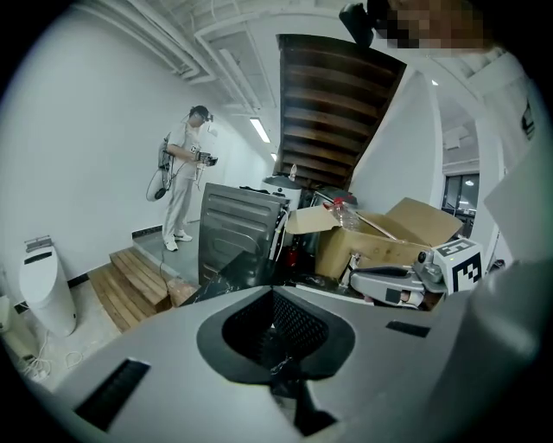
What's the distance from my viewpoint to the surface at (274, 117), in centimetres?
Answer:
250.7
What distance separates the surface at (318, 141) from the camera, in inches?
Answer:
68.8
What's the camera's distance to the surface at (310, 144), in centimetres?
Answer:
191.0
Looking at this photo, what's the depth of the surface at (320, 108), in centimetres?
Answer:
134.2
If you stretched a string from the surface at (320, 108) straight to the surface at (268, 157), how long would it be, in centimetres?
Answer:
394.9
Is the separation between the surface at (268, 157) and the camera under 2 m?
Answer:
nope
